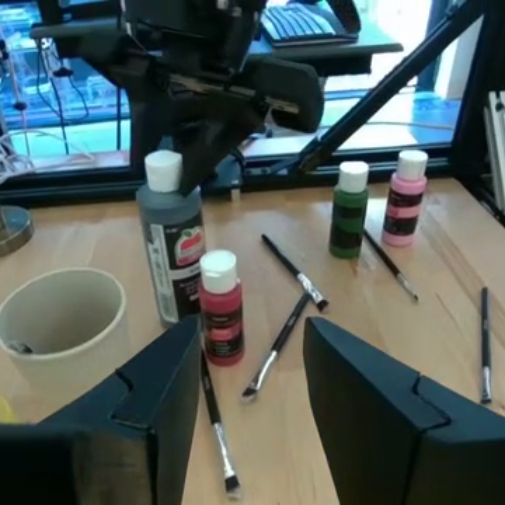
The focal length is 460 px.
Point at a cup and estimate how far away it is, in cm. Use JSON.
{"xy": [59, 323], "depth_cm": 32.9}
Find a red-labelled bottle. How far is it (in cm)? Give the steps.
Position in the image: (222, 286)
Edge pixels: (201, 308), (242, 307)
Span in the image = √((242 − 201)² + (308 − 307)²) = 41 px
True span ≈ 3.1 cm
Depth = focal length × true span / span in the image = 460 × 3.1 / 41 = 34.8 cm
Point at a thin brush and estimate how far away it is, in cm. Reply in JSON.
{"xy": [230, 481], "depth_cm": 29.5}
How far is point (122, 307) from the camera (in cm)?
28.3
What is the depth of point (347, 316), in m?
0.41
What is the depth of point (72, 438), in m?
0.04
